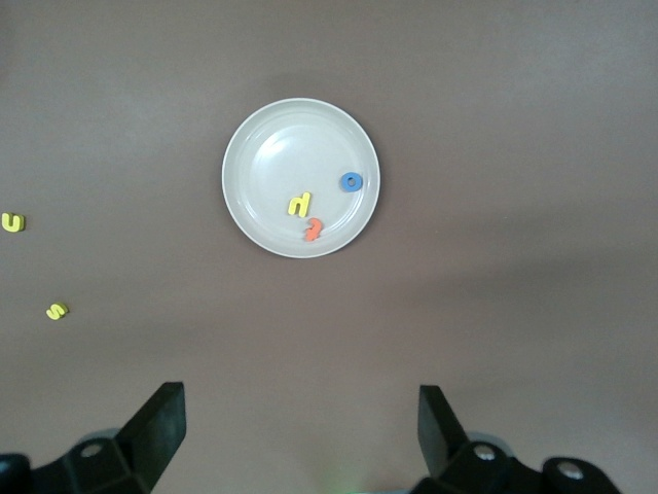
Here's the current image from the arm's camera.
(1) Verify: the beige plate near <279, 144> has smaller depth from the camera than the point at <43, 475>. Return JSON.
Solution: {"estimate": false}
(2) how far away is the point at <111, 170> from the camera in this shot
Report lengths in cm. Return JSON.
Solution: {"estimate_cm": 52.3}
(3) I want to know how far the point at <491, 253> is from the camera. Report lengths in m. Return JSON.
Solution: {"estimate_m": 0.544}
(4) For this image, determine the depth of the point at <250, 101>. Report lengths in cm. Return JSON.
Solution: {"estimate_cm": 50.0}
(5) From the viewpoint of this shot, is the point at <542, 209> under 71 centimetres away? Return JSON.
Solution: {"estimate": true}
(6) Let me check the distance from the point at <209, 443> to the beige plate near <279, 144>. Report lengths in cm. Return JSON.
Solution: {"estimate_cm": 47.6}
